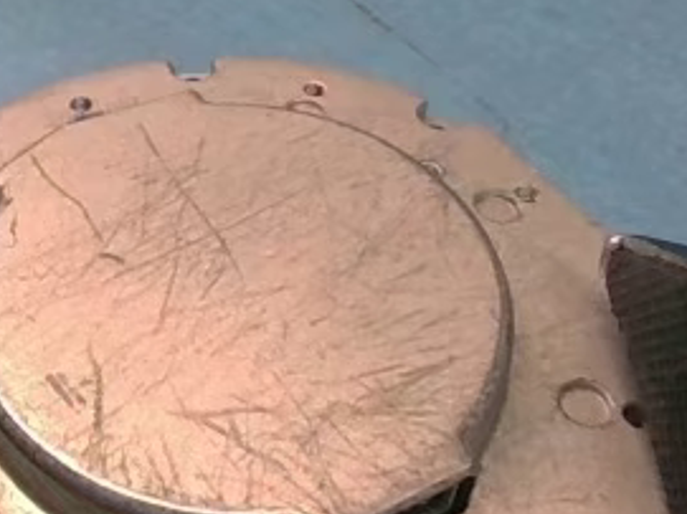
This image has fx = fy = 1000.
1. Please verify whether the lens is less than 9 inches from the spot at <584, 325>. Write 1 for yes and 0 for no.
1
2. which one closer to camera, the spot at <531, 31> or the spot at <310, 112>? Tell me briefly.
the spot at <310, 112>
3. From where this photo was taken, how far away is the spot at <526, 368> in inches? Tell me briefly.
Depth: 3.9 inches.
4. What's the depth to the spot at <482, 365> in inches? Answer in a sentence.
It's 3.8 inches away.
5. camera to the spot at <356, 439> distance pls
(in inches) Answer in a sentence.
The depth is 3.7 inches.
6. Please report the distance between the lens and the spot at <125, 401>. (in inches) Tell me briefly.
3.4 inches from the camera.
